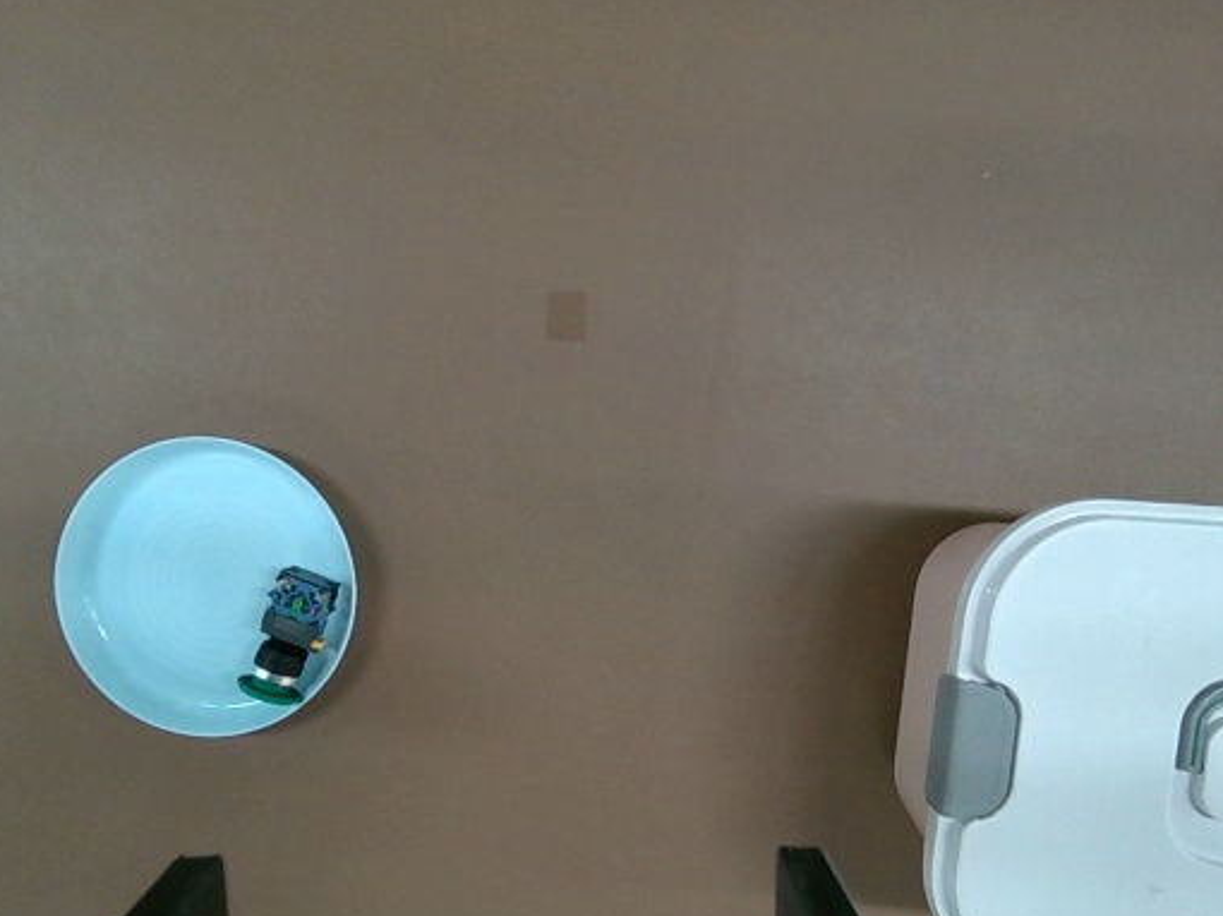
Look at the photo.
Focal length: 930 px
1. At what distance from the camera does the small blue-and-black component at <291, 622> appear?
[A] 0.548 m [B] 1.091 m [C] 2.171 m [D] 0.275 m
A
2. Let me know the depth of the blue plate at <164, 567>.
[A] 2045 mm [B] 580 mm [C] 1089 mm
B
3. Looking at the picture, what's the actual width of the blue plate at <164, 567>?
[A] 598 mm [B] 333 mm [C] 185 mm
C
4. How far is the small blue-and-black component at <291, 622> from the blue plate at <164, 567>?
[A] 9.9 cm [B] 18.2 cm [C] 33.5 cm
A
